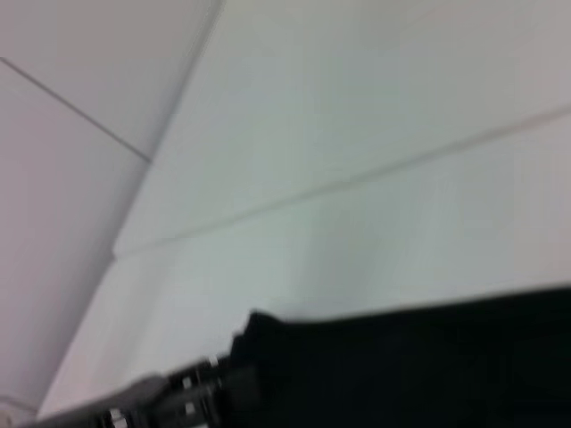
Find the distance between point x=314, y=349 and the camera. Approx. 14.6 inches
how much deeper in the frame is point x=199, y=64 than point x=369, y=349 Approx. 24.8 inches
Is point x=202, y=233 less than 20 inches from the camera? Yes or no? No
